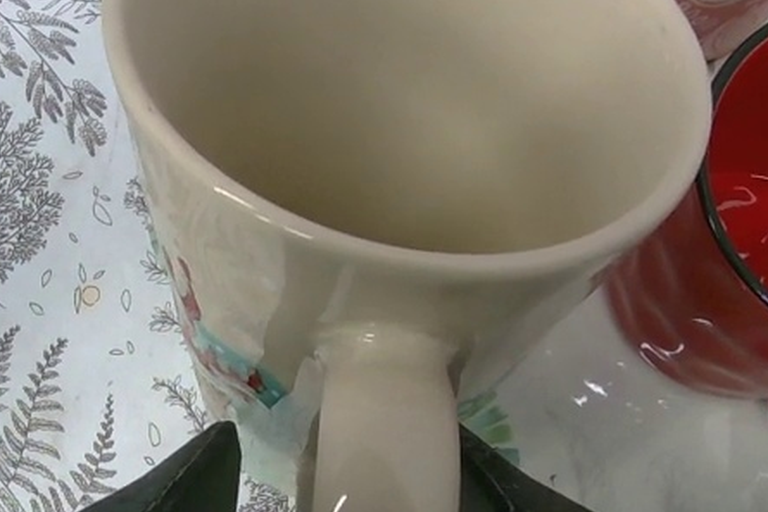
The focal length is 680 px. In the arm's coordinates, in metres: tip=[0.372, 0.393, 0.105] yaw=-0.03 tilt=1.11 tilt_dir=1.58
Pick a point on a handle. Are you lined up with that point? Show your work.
Handle: at (377, 511)
Going straight down, the gripper lands at: (331, 443)
Gap right in the image ≈ 0.011 m
Gap up in the image ≈ -0.016 m
Image right, in the arm's axes = (cos(yaw), sin(yaw)) = (cos(-0.03), sin(-0.03)) = (1.000, -0.030)
Image up, in the arm's axes = (-sin(yaw), cos(yaw)) = (0.030, 1.000)
Move = gap right × image right + gap up × image up = 0.011 × (1.000, -0.030) + (-0.016) × (0.030, 1.000) = (0.011, -0.016) m
Goal = tip + move = (0.372, 0.393) + (0.011, -0.016) = (0.383, 0.377) m
Length of the move = √(0.011² + (-0.016)²) = 0.019 m
Lined up (within 0.02 m)? 0.019 < 0.02, so yes
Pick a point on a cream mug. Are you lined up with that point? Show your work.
Cream mug: at (404, 137)
Going straight down, the gripper lands at: (331, 443)
Gap right in the image ≈ 0.018 m
Gap up in the image ≈ 0.073 m
Image right, in the arm's axes = (cos(yaw), sin(yaw)) = (cos(-0.03), sin(-0.03)) = (1.000, -0.030)
Image up, in the arm's axes = (-sin(yaw), cos(yaw)) = (0.030, 1.000)
Move = gap right × image right + gap up × image up = 0.018 × (1.000, -0.030) + 0.073 × (0.030, 1.000) = (0.020, 0.072) m
Goal = tip + move = (0.372, 0.393) + (0.020, 0.072) = (0.392, 0.465) m
Length of the move = √(0.020² + 0.072²) = 0.075 m
Lined up (within 0.02 m)? 0.075 ≥ 0.02, so no
